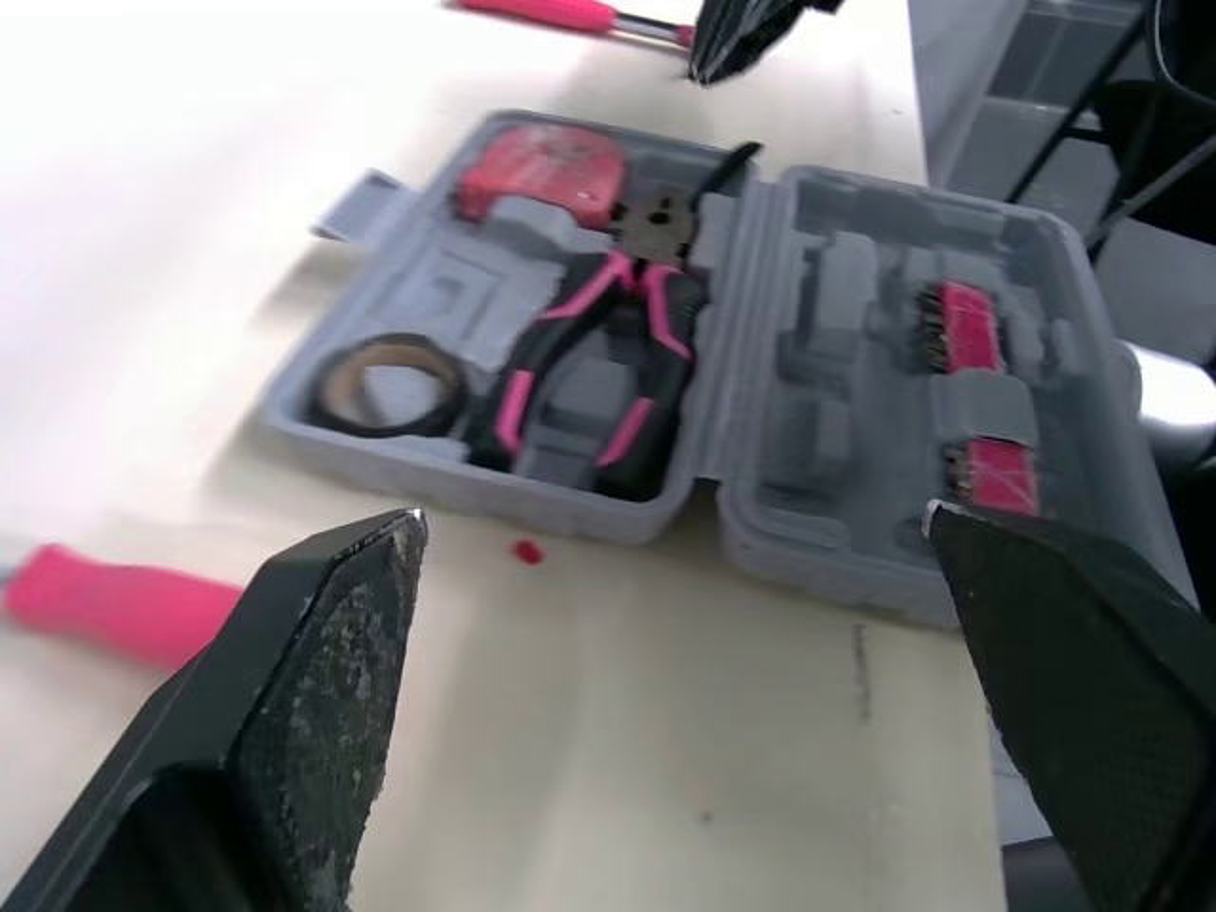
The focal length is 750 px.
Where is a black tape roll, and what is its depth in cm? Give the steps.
Location: (394, 350)
Edge pixels: (316, 385), (466, 385)
Size in the image = 466 − 316 = 150 px
Real size ≈ 4.3 cm
Depth = focal length × real size / size in the image = 750 × 4.3 / 150 = 21.5 cm
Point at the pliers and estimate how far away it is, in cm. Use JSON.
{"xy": [639, 274], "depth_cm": 26.2}
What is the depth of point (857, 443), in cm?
22.1
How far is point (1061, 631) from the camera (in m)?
0.07
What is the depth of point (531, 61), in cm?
39.5
